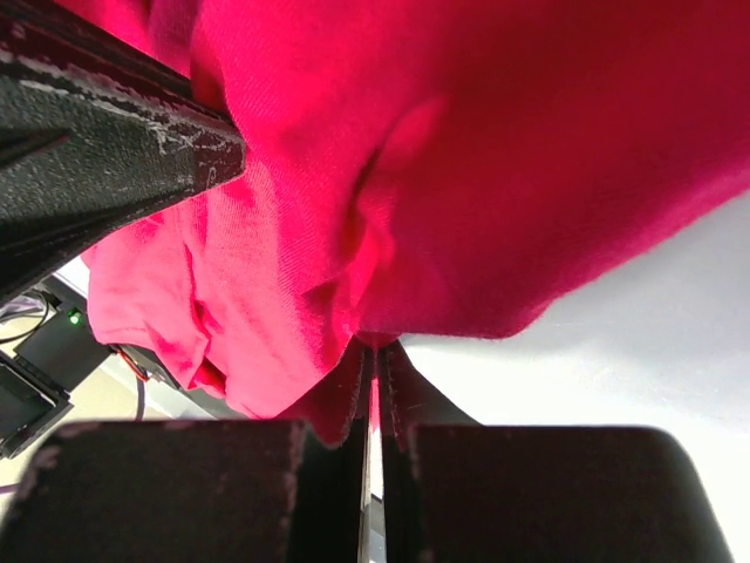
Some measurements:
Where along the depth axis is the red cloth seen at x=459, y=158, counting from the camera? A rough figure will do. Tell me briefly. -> The red cloth seen at x=459, y=158 is at a depth of 7 cm.
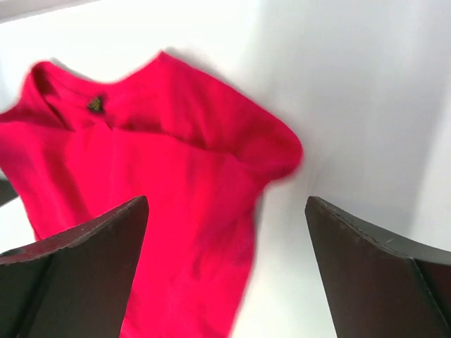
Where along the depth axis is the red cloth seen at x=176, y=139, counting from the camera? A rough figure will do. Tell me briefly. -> The red cloth seen at x=176, y=139 is at a depth of 19 cm.
